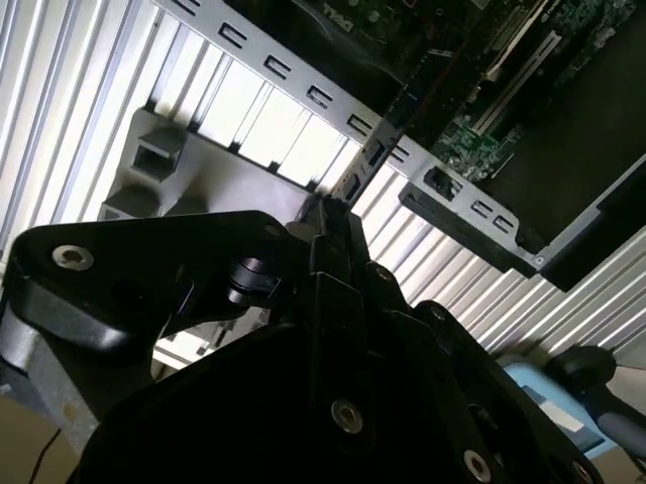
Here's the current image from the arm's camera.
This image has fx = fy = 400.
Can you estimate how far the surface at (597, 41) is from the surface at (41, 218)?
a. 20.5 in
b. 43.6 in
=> a
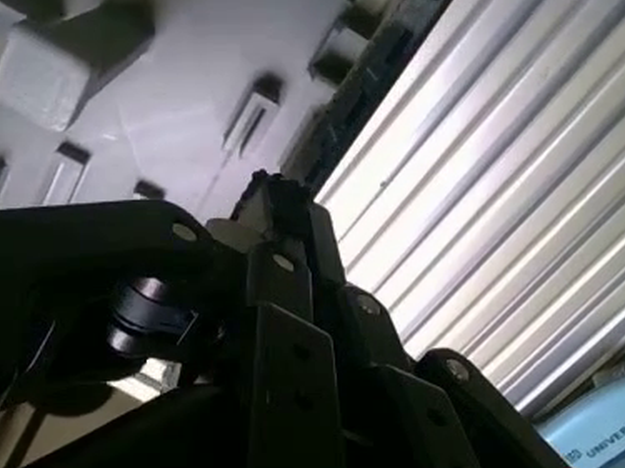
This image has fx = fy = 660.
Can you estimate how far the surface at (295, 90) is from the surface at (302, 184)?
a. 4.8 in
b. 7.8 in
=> b
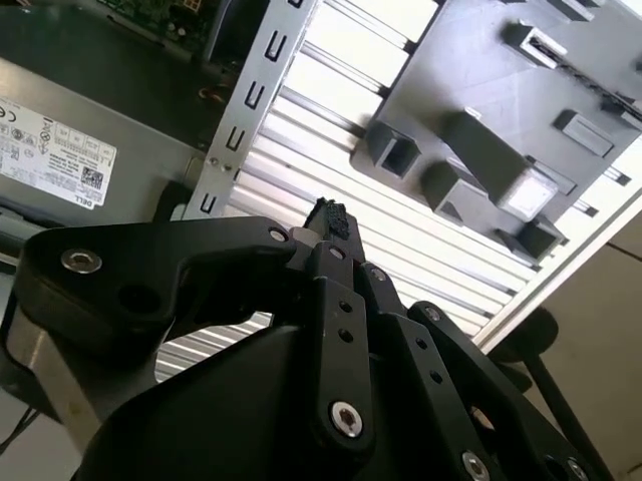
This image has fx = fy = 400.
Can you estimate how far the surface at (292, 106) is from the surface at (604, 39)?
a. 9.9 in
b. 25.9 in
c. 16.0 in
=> a
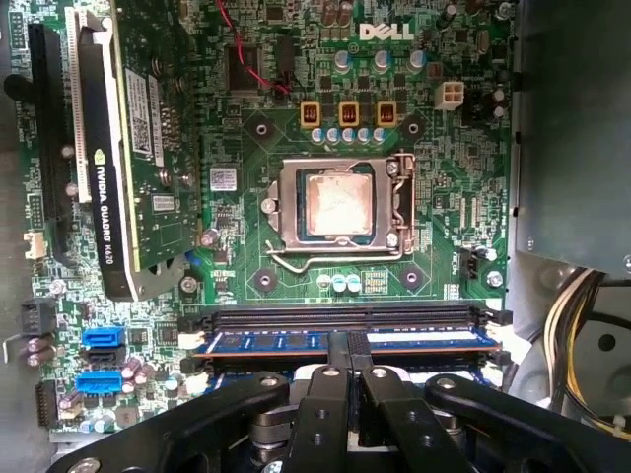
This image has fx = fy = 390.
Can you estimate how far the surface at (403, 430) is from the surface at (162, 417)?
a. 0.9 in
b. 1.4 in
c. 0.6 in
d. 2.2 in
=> d
